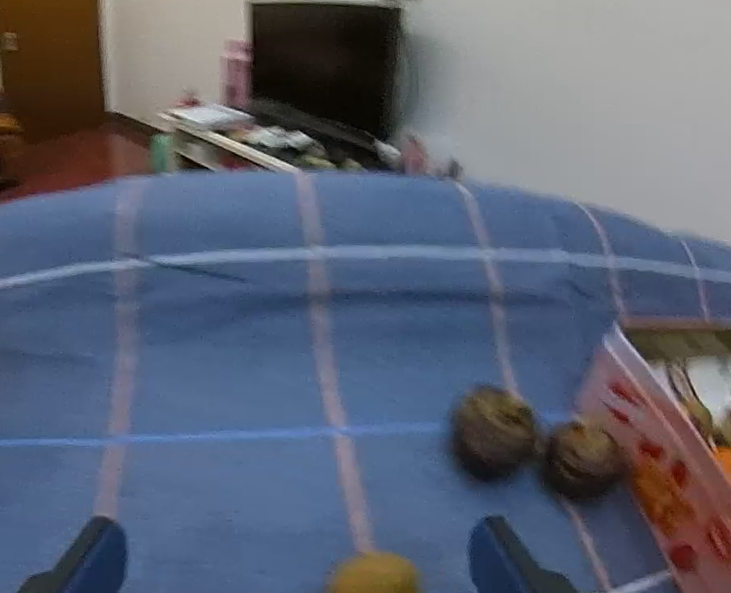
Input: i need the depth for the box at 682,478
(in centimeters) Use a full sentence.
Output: Along the camera's viewing axis, the box at 682,478 is 16.3 centimeters out.
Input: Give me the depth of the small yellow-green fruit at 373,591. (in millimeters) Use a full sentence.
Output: The camera is separated from the small yellow-green fruit at 373,591 by 122 millimeters.
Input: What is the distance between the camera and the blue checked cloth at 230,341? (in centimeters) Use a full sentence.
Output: The blue checked cloth at 230,341 appears at a camera distance of 21.5 centimeters.
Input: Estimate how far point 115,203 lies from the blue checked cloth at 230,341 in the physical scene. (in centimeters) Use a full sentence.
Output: Point 115,203 lies at a distance from the blue checked cloth at 230,341 of about 9.6 centimeters.
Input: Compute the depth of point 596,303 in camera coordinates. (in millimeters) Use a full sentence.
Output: From where the picture was taken, point 596,303 is about 262 millimeters away.
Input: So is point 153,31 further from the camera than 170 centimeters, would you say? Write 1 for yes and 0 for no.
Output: 1
